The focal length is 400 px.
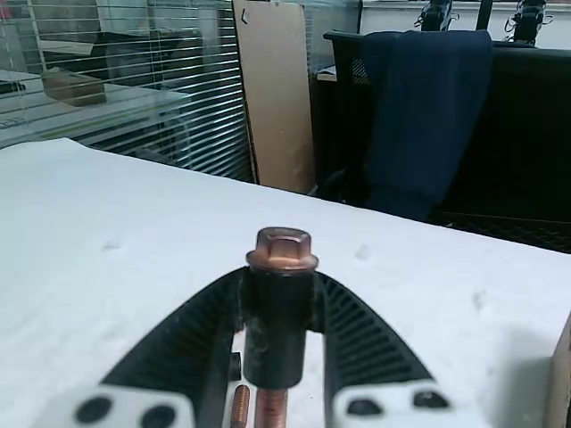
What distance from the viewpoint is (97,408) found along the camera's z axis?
0.07 metres

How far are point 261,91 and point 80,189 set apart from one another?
0.52 m

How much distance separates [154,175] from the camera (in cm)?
48.2

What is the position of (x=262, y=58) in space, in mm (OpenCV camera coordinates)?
(-40, -319, 862)

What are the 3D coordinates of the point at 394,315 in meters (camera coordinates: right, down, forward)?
(0.080, 0.076, 0.288)

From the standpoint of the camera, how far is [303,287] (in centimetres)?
11.8

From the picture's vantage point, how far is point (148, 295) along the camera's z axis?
307 mm

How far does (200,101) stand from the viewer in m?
0.86

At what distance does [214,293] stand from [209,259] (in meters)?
0.23

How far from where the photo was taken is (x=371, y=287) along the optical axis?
313 millimetres

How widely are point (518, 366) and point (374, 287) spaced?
10.4 centimetres

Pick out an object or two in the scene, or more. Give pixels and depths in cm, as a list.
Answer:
- sleeve (277, 325): 11.9 cm
- bolt (283, 250): 11.8 cm

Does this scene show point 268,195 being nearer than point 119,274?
No

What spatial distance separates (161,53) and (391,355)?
823 millimetres

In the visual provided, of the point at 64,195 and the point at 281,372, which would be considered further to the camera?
the point at 64,195

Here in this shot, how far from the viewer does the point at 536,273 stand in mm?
330

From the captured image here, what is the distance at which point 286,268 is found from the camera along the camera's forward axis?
11.5 cm

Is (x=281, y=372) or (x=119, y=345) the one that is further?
(x=119, y=345)
